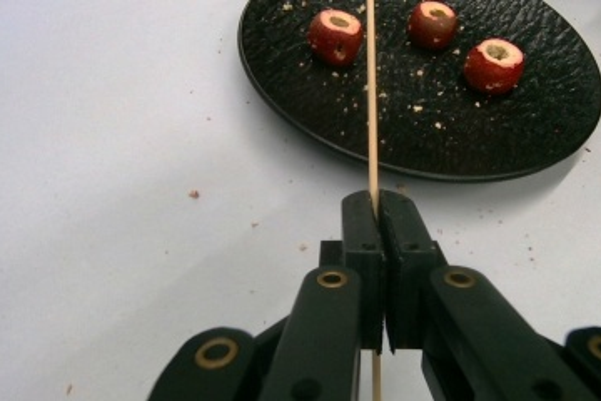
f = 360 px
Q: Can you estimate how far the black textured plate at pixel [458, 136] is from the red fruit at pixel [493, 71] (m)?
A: 0.044 meters.
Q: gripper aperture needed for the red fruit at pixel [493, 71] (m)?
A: 0.030 meters.
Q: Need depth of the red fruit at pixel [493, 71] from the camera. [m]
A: 0.193 meters.
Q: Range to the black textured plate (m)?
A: 0.183 meters.
